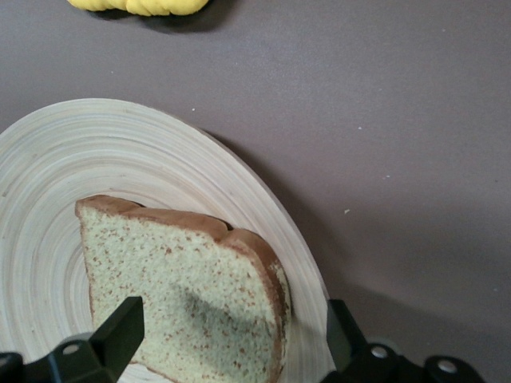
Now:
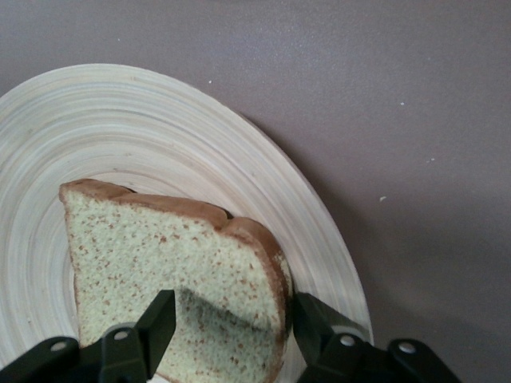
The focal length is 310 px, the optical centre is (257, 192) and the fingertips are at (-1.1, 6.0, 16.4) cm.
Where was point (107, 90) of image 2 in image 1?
[103, 120]
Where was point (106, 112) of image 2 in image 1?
[102, 139]
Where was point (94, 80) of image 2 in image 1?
[91, 111]
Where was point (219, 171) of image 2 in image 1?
[202, 190]
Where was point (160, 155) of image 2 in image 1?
[151, 176]
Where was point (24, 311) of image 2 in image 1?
[28, 321]
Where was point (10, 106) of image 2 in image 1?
[17, 135]
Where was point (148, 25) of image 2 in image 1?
[137, 60]
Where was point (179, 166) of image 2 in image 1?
[167, 185]
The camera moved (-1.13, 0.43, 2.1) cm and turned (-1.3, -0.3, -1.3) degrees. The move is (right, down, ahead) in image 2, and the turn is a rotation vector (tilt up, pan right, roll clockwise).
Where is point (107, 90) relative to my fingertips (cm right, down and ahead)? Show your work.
Match in image 1: (103, 120)
Lens distortion: small
Corrected for the turn = (103, 120) rotated by (1.3, 0.3, 1.3) degrees = (106, 109)
Disparity in y = 109 - 90 = 19 px
Pixels from centre = 109 - 192 = -83 px
Depth = (focal length × move down - pixels from centre × move ahead) / disparity = (310 × 0.43 - (-83) × 2.1) / 19 = (133.3 - (-174.3)) / 19 = 307.6 / 19 = 16.2 cm
Right of the camera = (x - centre x) × depth / focal length = (107 - 257) × 16.2 / 310 = -7.8 cm
Down from the camera = (y - centre y) × depth / focal length = (90 - 192) × 16.2 / 310 = -5.3 cm
Offset = (right, down, depth) - fingertips = (-7.8, -5.3, 16.2) - (-1.1, 6.0, 16.4) = (-6.7, -11.3, -0.2) cm
Is that point where the fingertips would close? no
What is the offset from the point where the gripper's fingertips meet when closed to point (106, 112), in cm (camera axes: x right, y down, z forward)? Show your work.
Match in image 1: (102, 139)
Lens distortion: small
Corrected for the turn = (102, 139) rotated by (1.3, 0.3, 1.3) degrees = (105, 128)
Disparity in y = 128 - 112 = 16 px
Pixels from centre = 128 - 192 = -64 px
Depth = (focal length × move down - pixels from centre × move ahead) / disparity = (310 × 0.43 - (-64) × 2.1) / 16 = (133.3 - (-134.4)) / 16 = 267.7 / 16 = 16.7 cm
Right of the camera = (x - centre x) × depth / focal length = (106 - 257) × 16.7 / 310 = -8.1 cm
Down from the camera = (y - centre y) × depth / focal length = (112 - 192) × 16.7 / 310 = -4.3 cm
Offset = (right, down, depth) - fingertips = (-8.1, -4.3, 16.7) - (-1.1, 6.0, 16.4) = (-7.0, -10.3, 0.3) cm
Is that point where the fingertips would close? no
